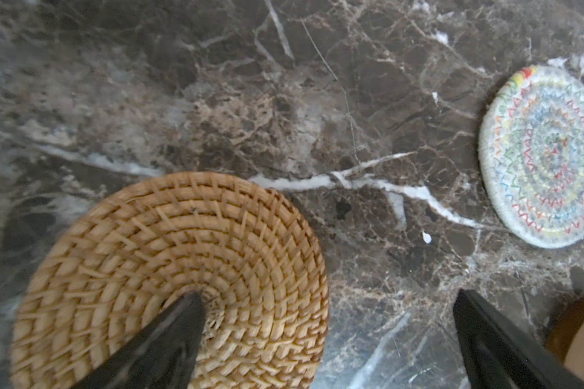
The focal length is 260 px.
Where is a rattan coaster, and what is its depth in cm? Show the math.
Position in the image: (543, 137)
Edges: (544, 66), (544, 247)
Size in the image = 247 − 66 = 181 px
Real size ≈ 10.5 cm
Depth = focal length × real size ÷ size in the image = 260 × 10.5 ÷ 181 = 15.1 cm
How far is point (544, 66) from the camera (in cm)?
16.1
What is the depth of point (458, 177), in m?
0.145
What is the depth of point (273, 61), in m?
0.118
